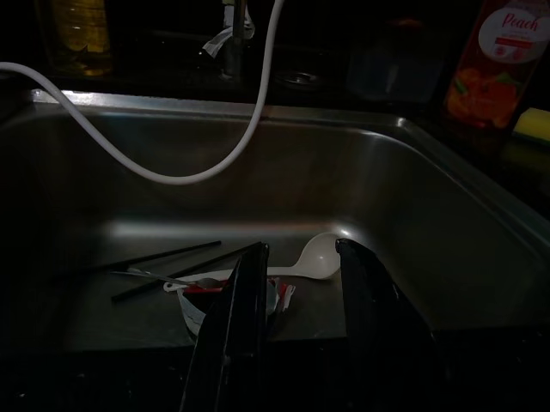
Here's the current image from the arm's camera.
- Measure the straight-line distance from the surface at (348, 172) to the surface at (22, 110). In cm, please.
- 42.7 cm
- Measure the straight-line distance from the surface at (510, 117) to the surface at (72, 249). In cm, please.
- 60.4 cm
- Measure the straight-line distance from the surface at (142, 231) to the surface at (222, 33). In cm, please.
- 29.7 cm
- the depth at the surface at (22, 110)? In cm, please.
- 40.2 cm
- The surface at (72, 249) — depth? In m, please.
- 0.465 m
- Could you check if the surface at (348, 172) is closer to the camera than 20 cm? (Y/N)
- N
